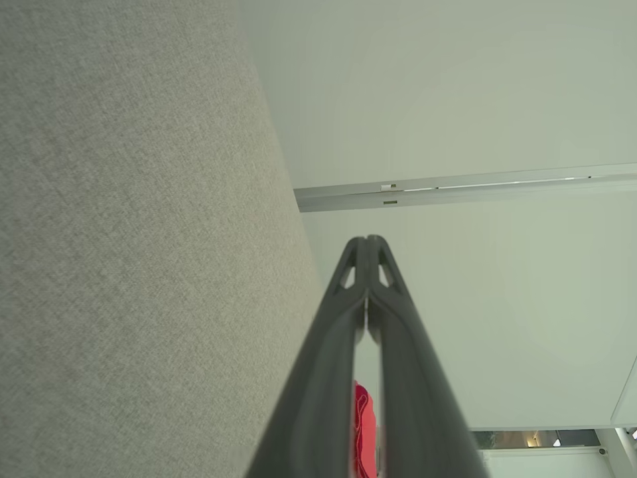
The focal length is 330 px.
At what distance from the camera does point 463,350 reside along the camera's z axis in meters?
1.012

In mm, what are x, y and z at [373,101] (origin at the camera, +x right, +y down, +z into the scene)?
(116, -286, 654)

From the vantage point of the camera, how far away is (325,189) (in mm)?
801

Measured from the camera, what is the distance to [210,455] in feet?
0.784

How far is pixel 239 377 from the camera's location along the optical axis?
278 millimetres

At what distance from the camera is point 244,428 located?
0.927 feet

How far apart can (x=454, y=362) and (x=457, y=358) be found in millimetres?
25

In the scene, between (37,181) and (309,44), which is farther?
(309,44)

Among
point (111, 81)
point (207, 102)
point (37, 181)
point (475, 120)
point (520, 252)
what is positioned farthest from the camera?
point (520, 252)

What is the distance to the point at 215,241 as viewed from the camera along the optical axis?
254 millimetres

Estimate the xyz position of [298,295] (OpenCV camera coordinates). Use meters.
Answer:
(-0.025, 0.073, 0.430)

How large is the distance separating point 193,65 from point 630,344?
4.143ft

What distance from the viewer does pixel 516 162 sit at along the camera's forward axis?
2.157ft

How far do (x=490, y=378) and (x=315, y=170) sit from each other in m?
0.920

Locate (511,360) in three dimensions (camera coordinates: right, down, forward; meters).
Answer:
(0.623, 0.395, 0.982)

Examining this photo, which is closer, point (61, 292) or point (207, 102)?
point (61, 292)

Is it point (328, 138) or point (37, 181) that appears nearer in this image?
point (37, 181)

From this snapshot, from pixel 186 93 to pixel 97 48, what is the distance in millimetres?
67

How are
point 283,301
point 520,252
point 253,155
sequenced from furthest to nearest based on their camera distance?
point 520,252 > point 283,301 > point 253,155

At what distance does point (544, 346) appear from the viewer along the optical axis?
3.005 feet

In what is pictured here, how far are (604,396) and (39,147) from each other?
4.896ft

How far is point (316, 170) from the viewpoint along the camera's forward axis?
0.775 metres

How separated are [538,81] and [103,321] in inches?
29.24
